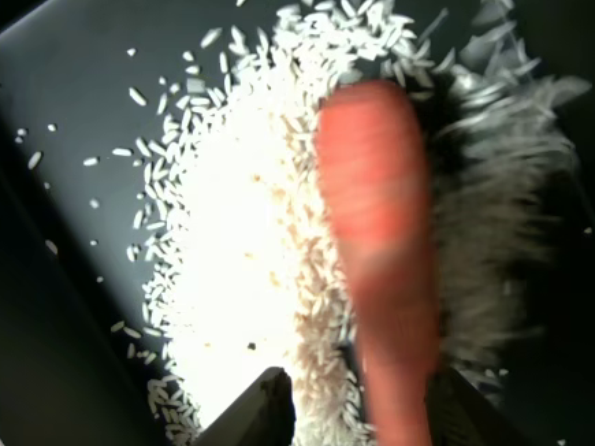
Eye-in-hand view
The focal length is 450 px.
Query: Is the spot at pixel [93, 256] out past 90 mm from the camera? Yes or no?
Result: yes
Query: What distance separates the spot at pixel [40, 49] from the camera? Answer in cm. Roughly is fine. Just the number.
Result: 15
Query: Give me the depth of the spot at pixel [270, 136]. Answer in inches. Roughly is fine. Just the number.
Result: 6
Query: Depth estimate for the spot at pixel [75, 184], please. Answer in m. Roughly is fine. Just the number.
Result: 0.16
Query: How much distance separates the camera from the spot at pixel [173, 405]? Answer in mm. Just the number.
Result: 169
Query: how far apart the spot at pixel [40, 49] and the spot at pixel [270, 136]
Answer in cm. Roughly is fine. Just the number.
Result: 8
